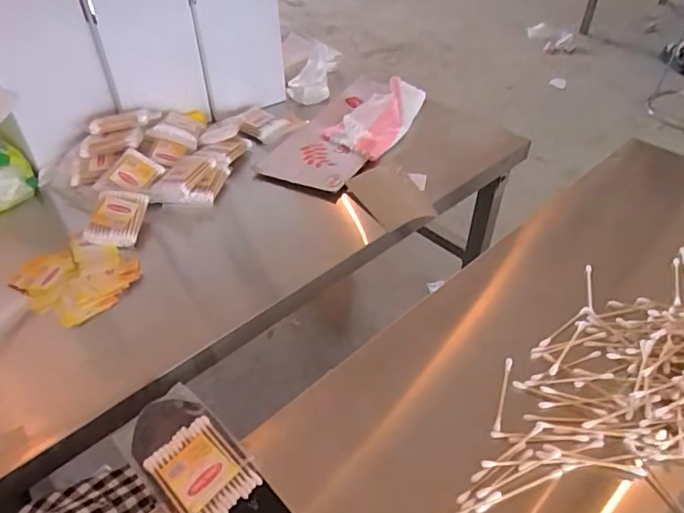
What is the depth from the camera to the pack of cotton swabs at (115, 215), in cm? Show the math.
Edge pixels: (124, 191), (108, 245)
Real size parallel to the image plane ≈ 6.6 cm
Apparent size = √((124 − 108)² + (245 − 191)²) = 56 px
Focal length ≈ 500 px
Distance from the camera = focal length × real size ÷ apparent size = 500 × 6.6 ÷ 56 = 58.9 cm
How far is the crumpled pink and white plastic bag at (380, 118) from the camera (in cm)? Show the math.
Edge pixels: (346, 147), (422, 90)
Real size parallel to the image plane ≈ 14.4 cm
Apparent size = √((422 − 346)² + (147 − 90)²) = 95 px
Distance from the camera = focal length × real size ÷ apparent size = 500 × 14.4 ÷ 95 = 75.8 cm
